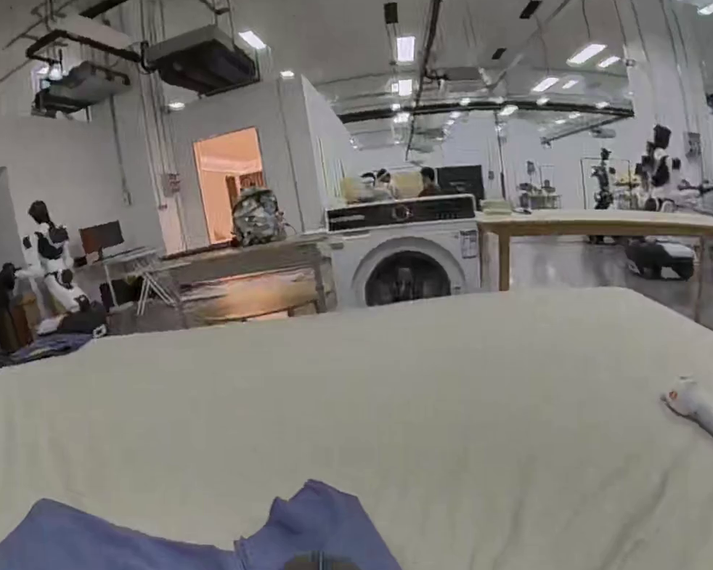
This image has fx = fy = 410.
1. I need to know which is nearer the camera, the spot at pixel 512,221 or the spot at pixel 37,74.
the spot at pixel 512,221
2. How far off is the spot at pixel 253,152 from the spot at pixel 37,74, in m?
3.82 m
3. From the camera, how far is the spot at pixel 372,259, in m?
1.66 m
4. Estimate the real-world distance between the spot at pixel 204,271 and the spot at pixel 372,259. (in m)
0.79 m
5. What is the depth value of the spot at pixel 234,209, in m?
1.95 m
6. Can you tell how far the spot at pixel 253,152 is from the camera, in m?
6.51 m
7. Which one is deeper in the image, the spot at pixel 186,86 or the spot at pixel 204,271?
the spot at pixel 186,86
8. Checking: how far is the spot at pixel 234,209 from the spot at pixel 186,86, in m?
4.91 m
